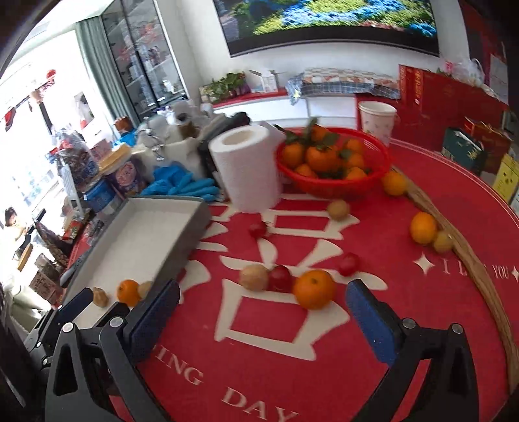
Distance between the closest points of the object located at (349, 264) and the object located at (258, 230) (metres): 0.092
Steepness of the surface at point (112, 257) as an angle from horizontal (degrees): 1
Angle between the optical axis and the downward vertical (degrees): 49
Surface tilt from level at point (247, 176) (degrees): 90
